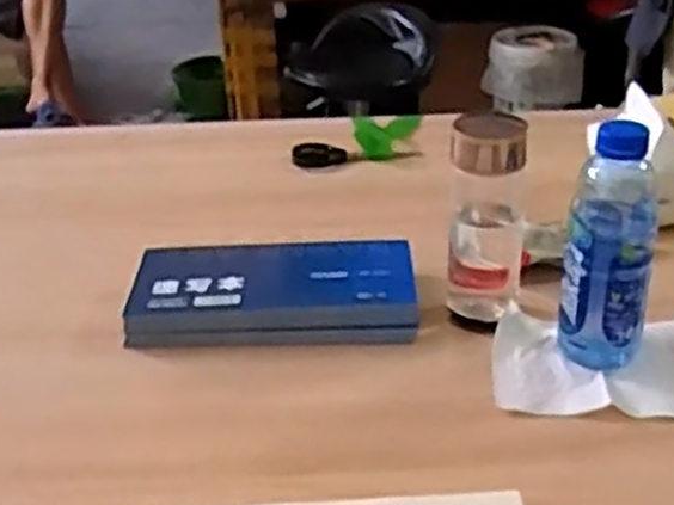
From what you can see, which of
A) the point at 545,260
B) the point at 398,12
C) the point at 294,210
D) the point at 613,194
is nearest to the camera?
the point at 613,194

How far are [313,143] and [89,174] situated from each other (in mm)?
273

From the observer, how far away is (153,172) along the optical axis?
3.851ft

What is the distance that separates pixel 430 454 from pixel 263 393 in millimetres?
152

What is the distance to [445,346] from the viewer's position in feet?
2.743

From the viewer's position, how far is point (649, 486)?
67.3cm

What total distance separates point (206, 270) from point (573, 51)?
1.988 m

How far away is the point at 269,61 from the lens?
2708 mm

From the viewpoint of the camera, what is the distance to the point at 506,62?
2706 mm

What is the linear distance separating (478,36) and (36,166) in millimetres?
1785

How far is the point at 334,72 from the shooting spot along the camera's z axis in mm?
2231

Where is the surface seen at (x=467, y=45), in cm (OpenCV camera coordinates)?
(37.1, -58.4, 271.6)

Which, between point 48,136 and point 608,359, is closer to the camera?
point 608,359

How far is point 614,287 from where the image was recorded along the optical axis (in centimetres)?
76.2

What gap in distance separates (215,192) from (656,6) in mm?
1595

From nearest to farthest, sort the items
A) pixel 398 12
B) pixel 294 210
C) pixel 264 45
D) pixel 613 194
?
pixel 613 194 → pixel 294 210 → pixel 398 12 → pixel 264 45

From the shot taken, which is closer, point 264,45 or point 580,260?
point 580,260

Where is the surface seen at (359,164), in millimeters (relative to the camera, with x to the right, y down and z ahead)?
(28, -110, 1193)

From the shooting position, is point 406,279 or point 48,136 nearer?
point 406,279

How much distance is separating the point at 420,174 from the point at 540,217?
0.226 metres

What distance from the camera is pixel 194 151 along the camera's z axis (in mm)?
1192

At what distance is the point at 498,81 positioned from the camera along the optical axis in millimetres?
2746

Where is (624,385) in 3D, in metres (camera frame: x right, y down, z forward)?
(0.237, 0.109, 0.776)
